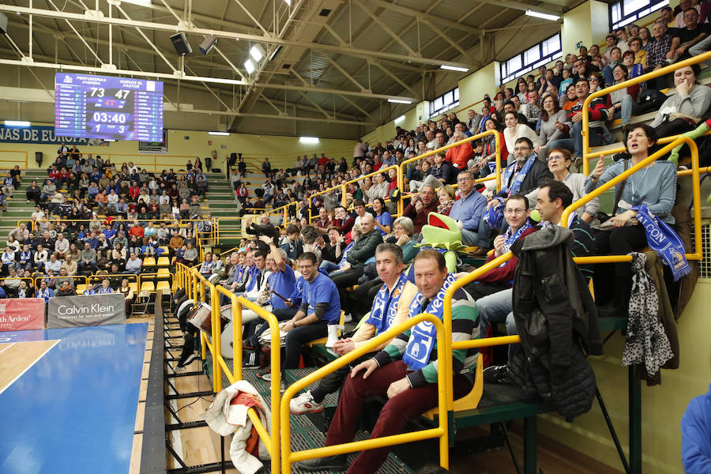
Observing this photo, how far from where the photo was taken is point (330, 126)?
985 inches

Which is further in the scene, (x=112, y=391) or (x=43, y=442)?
(x=112, y=391)

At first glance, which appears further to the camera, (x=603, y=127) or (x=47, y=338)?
(x=47, y=338)

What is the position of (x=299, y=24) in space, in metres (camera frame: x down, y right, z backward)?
(-5.07, -1.33, -11.16)

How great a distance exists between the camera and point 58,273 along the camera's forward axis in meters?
13.8

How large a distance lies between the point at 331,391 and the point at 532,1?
12.2 metres

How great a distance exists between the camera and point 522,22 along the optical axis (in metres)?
13.4

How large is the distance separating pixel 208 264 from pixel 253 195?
33.8 feet

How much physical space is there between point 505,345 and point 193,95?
2287cm

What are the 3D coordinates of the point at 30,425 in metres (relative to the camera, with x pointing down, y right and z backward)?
(2.08, -3.59, -5.18)

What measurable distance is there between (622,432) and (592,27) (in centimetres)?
1035

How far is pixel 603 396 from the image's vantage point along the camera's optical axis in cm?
367

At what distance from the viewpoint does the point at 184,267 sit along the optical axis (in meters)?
9.77

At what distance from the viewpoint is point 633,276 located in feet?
10.0

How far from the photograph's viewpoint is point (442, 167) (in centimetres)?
750

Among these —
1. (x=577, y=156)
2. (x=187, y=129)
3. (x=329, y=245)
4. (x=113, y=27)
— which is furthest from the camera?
(x=187, y=129)

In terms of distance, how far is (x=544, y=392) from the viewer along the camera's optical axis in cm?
254

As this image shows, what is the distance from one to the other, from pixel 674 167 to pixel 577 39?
9567mm

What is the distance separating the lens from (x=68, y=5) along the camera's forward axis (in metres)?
15.7

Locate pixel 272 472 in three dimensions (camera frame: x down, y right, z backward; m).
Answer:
(1.00, -0.35, -1.99)

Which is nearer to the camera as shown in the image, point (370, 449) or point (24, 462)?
point (370, 449)

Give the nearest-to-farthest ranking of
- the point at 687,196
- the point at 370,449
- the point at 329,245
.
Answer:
the point at 370,449, the point at 687,196, the point at 329,245

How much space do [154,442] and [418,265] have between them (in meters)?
2.11
